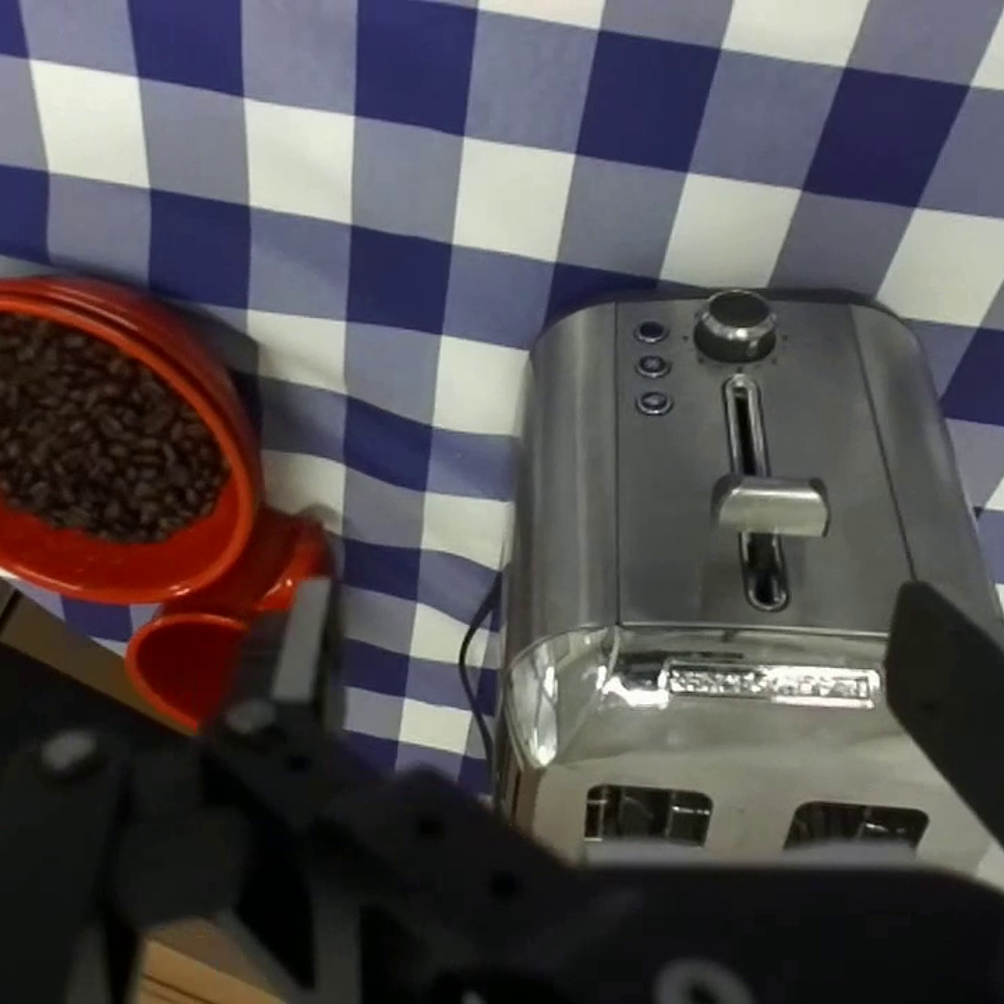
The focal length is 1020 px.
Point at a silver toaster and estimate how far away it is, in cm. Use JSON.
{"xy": [745, 492], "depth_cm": 27.5}
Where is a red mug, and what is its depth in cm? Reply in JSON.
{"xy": [187, 643], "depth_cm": 48.9}
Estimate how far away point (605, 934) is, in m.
0.077
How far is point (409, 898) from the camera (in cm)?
8.6
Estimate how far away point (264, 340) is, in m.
0.436
